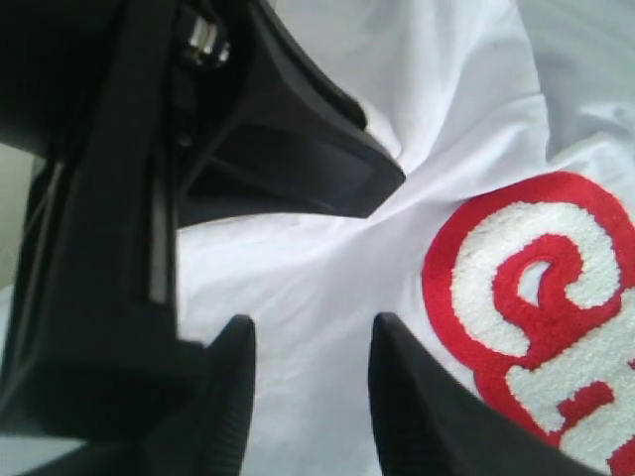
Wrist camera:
What depth would a depth sensor at the camera report for point 216,449? Reply in plain English.
It's roughly 7.1 centimeters from the lens.
Is point 351,36 farther from the camera than point 475,394?
Yes.
What's the distance to point 260,59 from the camera position? Reply in plain English.
The depth is 10.8 centimeters.
Need depth of point 568,84 from the camera. Reply in plain English.
Roughly 19.2 centimeters from the viewpoint.
How far does point 568,84 sit from point 410,261? Reply in plain English.
Around 9.2 centimeters, point to point.
What's the distance from my viewpoint to point 410,261? Reply in plain English.
About 19.9 centimeters.
